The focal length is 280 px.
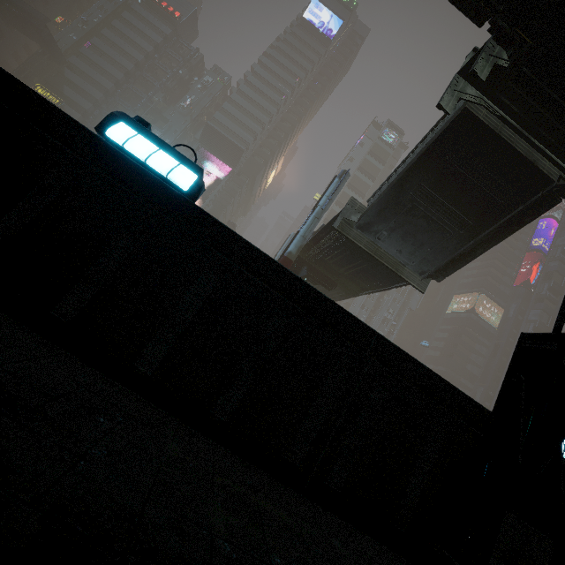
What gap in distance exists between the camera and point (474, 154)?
10156mm

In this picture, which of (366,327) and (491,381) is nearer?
(366,327)

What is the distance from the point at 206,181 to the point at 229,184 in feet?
60.8

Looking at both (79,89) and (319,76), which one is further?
(319,76)

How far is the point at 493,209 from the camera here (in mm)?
11031

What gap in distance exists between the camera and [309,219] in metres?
19.3

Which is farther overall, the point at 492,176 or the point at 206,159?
the point at 206,159

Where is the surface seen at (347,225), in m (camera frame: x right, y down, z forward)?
(3.07, -2.70, 13.38)

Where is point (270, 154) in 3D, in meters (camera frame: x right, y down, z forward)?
(-2.83, -30.55, 67.19)

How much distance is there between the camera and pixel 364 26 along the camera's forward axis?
3054 inches

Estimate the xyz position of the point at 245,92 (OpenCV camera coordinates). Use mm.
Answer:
(-7729, -40133, 59594)

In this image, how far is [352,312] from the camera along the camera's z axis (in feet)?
214

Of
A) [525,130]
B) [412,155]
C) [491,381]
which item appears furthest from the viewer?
[491,381]

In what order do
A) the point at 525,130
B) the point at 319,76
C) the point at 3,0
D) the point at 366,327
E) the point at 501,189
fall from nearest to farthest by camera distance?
1. the point at 366,327
2. the point at 525,130
3. the point at 501,189
4. the point at 3,0
5. the point at 319,76

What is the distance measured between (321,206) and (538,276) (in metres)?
85.1

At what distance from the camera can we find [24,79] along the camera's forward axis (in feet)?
174

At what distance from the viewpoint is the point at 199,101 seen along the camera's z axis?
203 ft

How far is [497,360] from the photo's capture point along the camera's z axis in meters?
68.4

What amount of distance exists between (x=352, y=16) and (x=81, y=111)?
6550cm

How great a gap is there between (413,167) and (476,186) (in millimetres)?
2422

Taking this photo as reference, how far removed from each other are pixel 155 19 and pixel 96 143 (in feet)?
266

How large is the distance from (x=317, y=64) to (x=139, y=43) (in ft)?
128

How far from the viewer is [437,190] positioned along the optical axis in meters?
11.3
